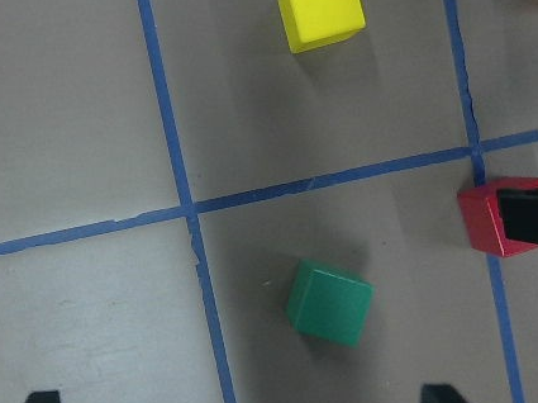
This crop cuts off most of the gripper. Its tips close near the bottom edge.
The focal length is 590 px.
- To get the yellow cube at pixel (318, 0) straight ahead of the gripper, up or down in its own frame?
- Up
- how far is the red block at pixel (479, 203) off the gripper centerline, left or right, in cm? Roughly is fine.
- Right 21 cm
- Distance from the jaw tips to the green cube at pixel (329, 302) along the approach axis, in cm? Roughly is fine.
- 28 cm
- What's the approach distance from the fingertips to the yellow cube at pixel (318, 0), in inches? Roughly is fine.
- 11 in
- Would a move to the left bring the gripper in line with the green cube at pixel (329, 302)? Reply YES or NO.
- NO
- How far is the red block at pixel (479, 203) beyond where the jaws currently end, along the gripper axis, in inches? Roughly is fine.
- 12 in
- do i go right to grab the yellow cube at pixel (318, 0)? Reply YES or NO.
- YES
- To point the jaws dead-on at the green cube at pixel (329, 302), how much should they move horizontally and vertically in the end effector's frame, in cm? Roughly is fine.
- Right 9 cm, then down 6 cm
